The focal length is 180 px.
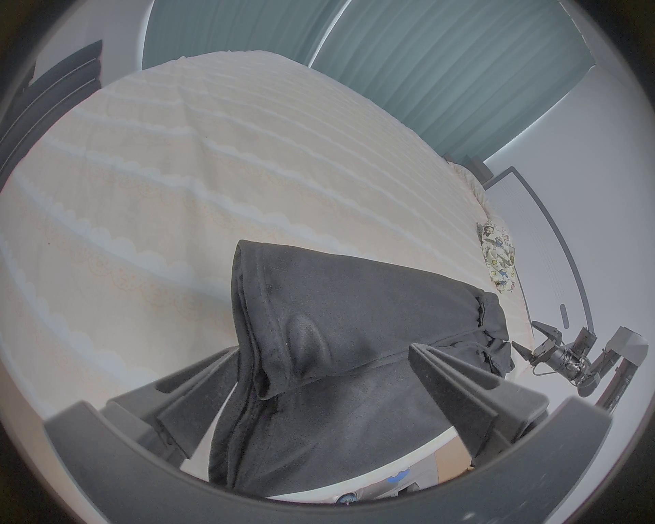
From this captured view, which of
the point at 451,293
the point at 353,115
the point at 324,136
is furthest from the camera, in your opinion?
the point at 353,115

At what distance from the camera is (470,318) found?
0.774ft

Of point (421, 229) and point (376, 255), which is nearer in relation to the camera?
point (376, 255)

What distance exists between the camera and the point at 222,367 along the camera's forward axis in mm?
67

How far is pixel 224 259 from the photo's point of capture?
0.124m

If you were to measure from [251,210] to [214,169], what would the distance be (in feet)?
0.216

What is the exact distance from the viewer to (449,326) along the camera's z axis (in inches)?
7.75

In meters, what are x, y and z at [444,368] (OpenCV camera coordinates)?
(0.051, 0.046, 0.061)

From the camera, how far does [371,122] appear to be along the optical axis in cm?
52.2

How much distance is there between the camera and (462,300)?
238 mm

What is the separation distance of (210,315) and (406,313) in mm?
169

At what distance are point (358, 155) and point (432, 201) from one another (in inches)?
9.80

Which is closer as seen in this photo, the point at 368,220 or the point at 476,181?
the point at 368,220

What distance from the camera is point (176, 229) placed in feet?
0.367

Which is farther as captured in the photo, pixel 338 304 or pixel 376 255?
pixel 376 255

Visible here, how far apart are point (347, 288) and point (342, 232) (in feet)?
0.262

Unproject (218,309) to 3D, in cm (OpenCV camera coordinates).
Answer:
(-7.4, 3.3, 10.8)

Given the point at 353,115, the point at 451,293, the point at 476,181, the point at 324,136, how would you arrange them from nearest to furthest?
the point at 451,293 < the point at 324,136 < the point at 353,115 < the point at 476,181

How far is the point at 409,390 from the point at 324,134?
40.7 cm

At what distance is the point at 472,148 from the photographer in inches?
48.91

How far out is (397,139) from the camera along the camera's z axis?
0.581m

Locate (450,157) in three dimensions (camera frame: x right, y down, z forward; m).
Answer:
(1.206, -1.027, 1.352)

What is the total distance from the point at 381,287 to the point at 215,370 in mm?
141
